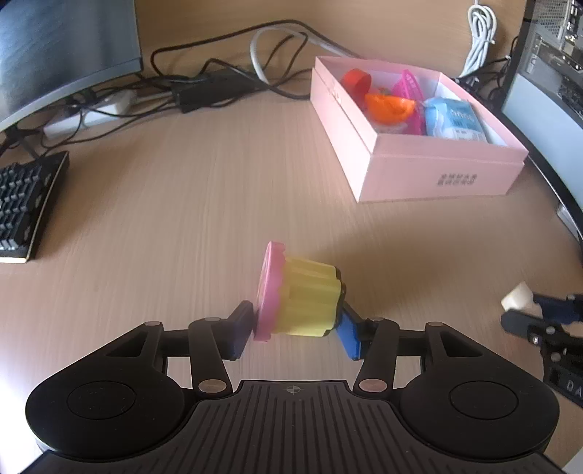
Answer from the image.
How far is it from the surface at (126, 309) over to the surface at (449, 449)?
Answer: Approx. 19.7 centimeters.
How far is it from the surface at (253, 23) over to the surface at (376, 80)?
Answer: Approx. 19.6 centimeters.
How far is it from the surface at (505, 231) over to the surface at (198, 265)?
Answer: Approx. 28.8 centimeters.
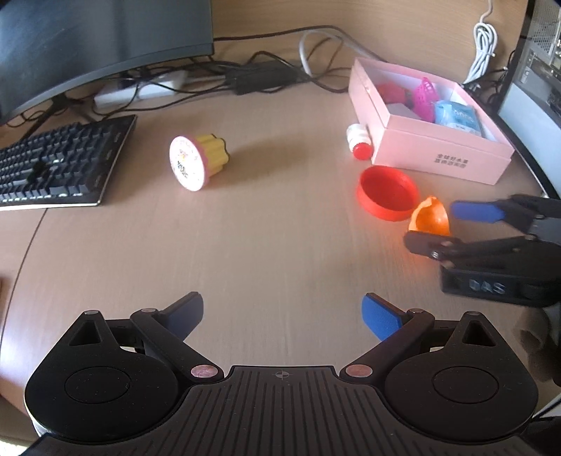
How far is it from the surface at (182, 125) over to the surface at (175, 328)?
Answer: Approx. 30.4 centimeters.
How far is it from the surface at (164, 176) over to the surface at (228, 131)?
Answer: Approx. 10.1 centimeters.
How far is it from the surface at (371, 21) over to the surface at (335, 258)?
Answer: Approx. 41.9 centimeters.
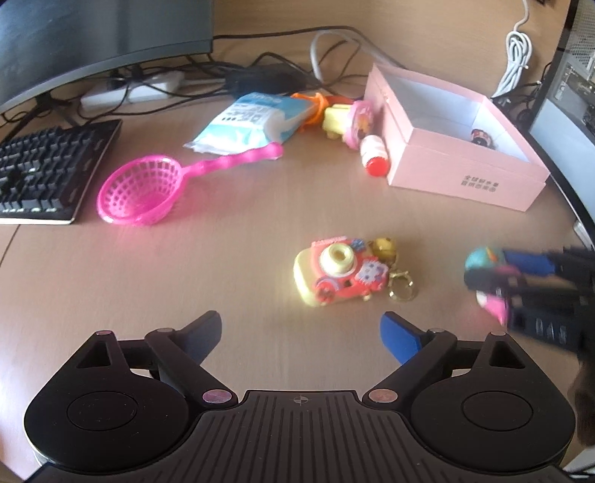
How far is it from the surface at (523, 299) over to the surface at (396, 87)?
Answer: Approx. 34.3 centimeters.
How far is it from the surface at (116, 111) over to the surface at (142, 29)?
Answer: Approx. 16.4 centimeters.
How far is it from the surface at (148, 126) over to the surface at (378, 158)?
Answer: Approx. 28.3 centimeters.
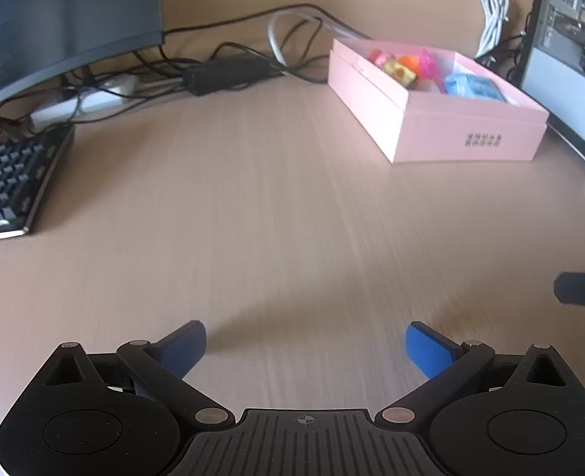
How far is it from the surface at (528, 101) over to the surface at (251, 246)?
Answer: Approx. 33.9 centimeters.
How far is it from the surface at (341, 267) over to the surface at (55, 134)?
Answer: Approx. 31.2 centimeters.
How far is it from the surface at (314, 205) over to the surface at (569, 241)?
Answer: Approx. 23.2 centimeters.
